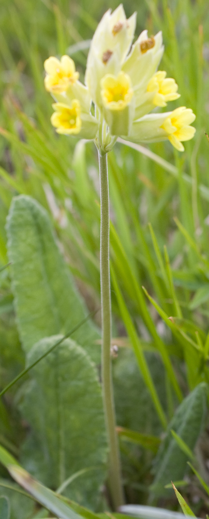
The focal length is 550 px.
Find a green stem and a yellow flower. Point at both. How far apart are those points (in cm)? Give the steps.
Green stem: at (106, 342), depth ≈ 19.1 cm
Yellow flower: at (179, 126), depth ≈ 17.4 cm
Gap in the image plane ≈ 7.4 cm
Depth gap = 19.1 − 17.4 = 1.7 cm
Distance = √(gap in the image plane² + depth gap²) = √(7.4² + 1.7²) = 7.6 cm
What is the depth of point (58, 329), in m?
0.262
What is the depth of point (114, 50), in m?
0.156
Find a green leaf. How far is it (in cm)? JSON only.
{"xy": [64, 420], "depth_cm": 23.8}
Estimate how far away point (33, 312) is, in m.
0.253
